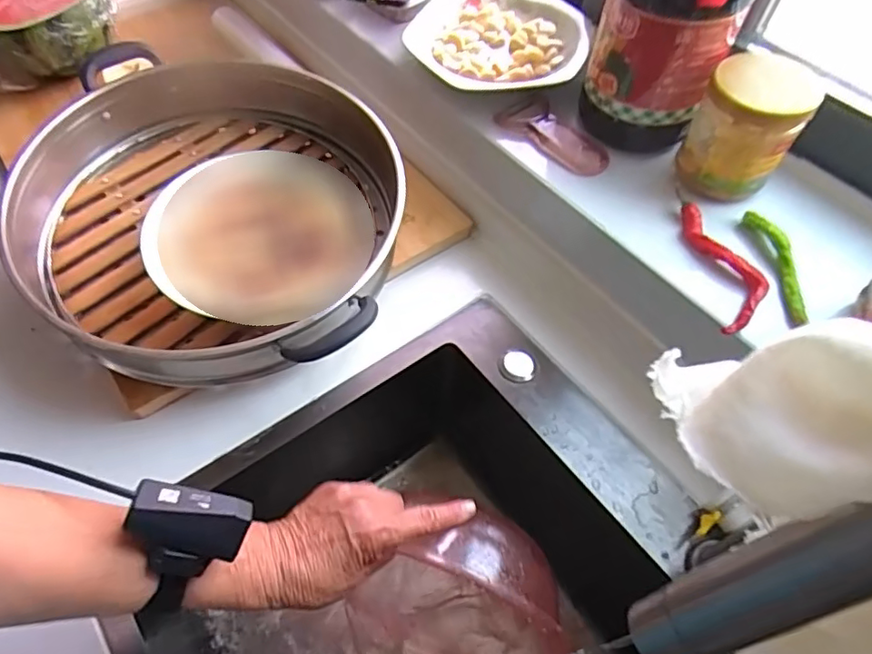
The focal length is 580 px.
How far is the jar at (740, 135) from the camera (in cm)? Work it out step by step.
Opposite edges: (786, 57), (697, 197)
True size ≈ 14.1 cm
Size in pixels = √((786 − 697)² + (197 − 57)²) = 166 px
Depth = focal length × true size / size in pixels = 580 × 14.1 / 166 = 49.3 cm
